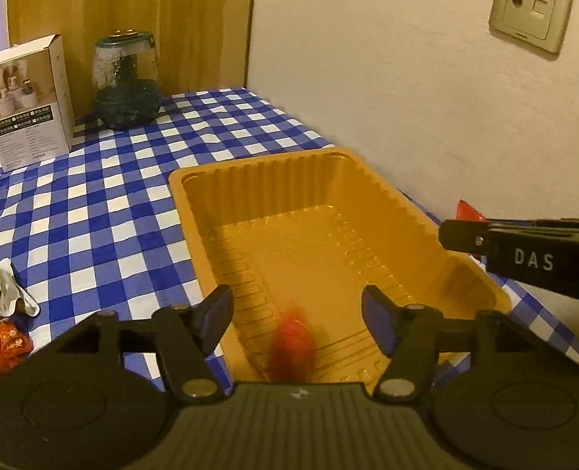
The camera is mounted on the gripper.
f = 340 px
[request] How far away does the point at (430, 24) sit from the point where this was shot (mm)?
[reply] 319 millimetres.
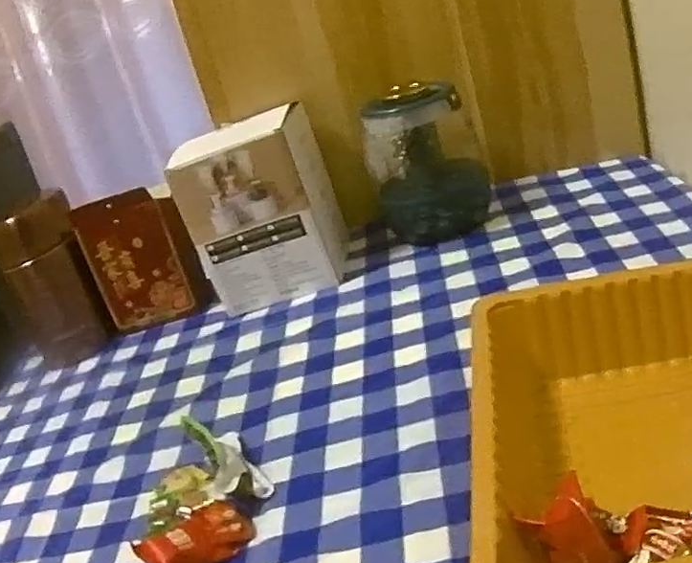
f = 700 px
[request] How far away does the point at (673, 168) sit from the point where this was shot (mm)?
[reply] 792 millimetres.
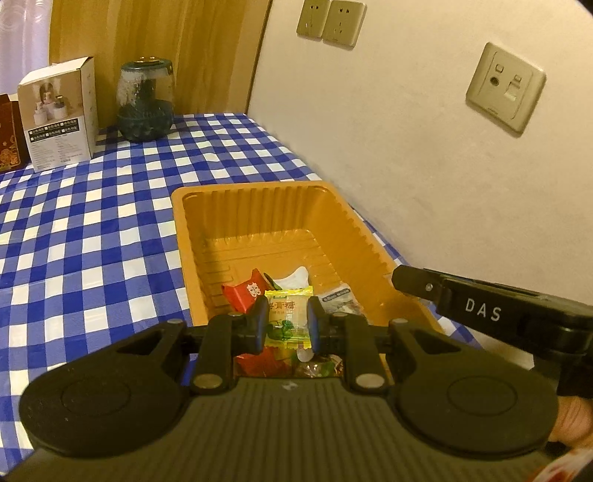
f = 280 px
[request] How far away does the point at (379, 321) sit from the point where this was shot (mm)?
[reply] 289 millimetres.
